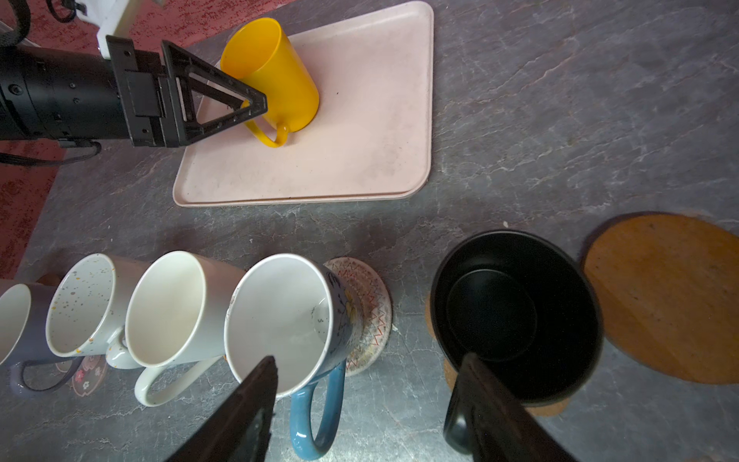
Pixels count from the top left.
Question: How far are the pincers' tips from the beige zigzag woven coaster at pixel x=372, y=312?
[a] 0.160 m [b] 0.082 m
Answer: a

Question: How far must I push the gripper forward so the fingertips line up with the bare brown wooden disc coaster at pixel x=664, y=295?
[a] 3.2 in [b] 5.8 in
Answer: a

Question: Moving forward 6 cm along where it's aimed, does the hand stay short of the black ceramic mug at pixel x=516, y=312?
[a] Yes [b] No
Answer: a

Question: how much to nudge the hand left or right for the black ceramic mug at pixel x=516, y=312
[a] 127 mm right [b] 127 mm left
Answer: a

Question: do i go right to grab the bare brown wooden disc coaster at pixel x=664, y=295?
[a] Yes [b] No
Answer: a

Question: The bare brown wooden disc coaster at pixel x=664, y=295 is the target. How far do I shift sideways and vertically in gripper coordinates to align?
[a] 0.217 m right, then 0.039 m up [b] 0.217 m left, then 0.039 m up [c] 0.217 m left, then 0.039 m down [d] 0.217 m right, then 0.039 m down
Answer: d

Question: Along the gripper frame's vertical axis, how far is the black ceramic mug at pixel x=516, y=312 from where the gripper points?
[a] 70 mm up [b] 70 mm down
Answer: b

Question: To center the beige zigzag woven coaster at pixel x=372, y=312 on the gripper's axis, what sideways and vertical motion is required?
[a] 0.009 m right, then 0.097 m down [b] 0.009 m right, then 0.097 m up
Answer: a

